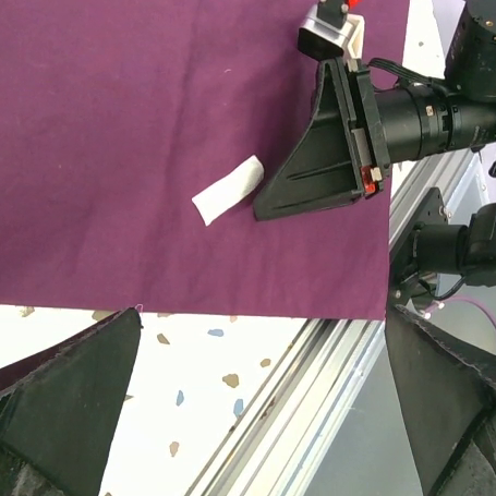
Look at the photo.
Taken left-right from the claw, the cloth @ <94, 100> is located 10 cm left.
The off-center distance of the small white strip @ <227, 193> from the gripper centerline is 4 cm left.
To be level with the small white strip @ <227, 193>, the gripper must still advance 16 cm.
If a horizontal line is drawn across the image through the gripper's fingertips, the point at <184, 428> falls below it.
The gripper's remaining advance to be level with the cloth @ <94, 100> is 15 cm.
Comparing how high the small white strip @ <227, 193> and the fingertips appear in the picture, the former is higher.
